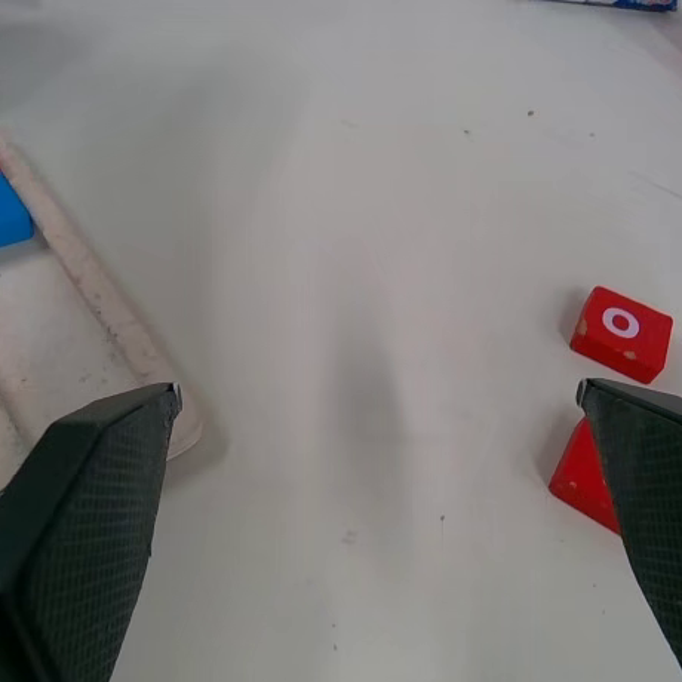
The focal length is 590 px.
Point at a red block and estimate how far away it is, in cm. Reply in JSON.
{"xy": [623, 334], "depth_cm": 20.4}
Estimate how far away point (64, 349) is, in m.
0.181
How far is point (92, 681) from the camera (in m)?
0.068
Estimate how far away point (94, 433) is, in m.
0.073
